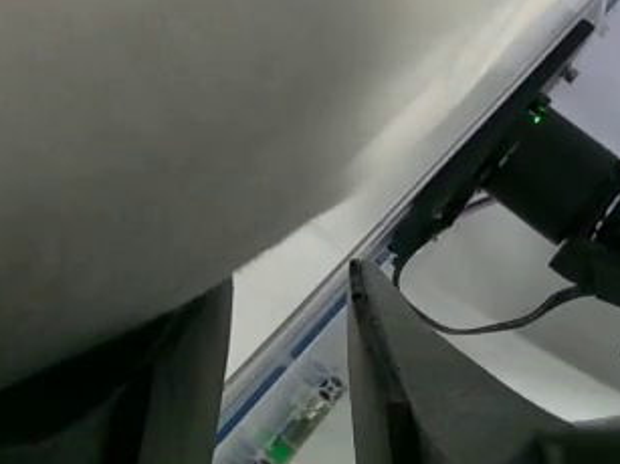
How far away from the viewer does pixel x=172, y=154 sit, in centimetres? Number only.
9.1
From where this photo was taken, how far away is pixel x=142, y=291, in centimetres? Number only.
10.9
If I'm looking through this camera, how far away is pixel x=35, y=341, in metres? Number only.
0.096
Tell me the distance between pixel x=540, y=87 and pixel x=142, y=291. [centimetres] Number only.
38.2
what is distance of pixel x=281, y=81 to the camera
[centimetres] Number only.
9.5
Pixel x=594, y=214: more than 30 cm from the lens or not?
yes
